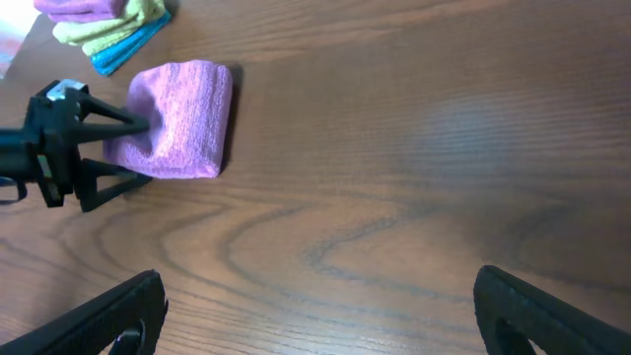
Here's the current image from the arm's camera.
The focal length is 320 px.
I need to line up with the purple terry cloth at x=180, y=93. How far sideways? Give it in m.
0.146 m left
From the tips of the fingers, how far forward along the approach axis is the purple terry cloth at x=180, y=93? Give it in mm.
281 mm
